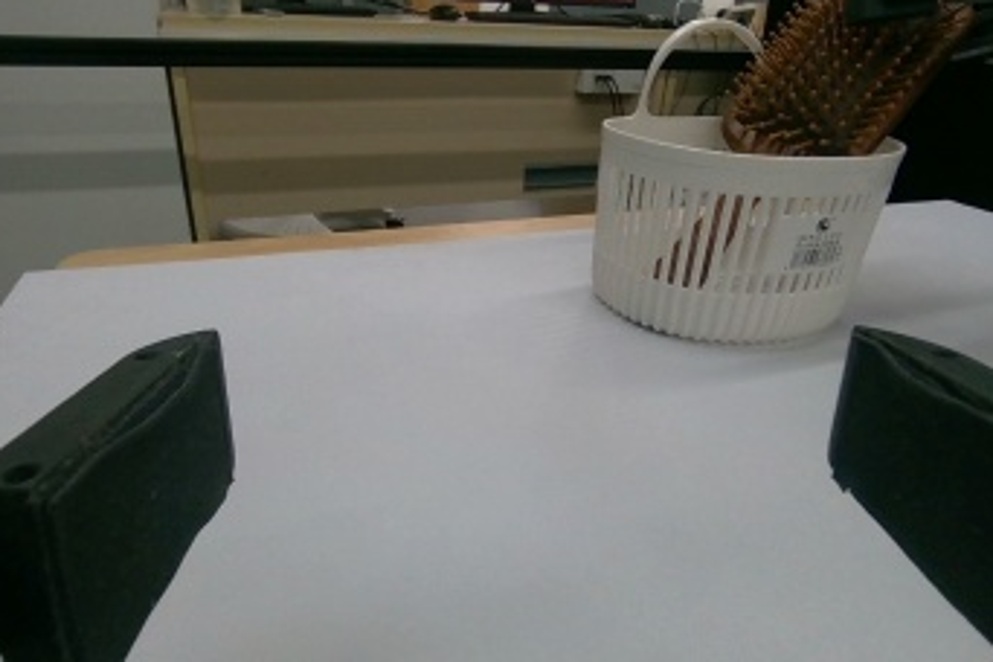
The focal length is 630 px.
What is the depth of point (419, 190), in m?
1.545
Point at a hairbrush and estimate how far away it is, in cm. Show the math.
Location: (840, 74)
Endpoints: (783, 24), (901, 118)
Span in pixels = sqrt((901 - 783)^2 + (118 - 24)^2) = 151 px
Real span ≈ 7.9 cm
Depth = focal length * real span / span in pixels = 630 * 7.9 / 151 = 33.0 cm
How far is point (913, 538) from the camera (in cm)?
7.7
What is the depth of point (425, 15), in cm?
156.9
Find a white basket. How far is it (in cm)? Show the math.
Location: (733, 233)
Endpoints: (601, 140), (866, 244)
Span in pixels = sqrt((866 - 601)^2 + (244 - 140)^2) = 285 px
Real span ≈ 14.7 cm
Depth = focal length * real span / span in pixels = 630 * 14.7 / 285 = 32.5 cm
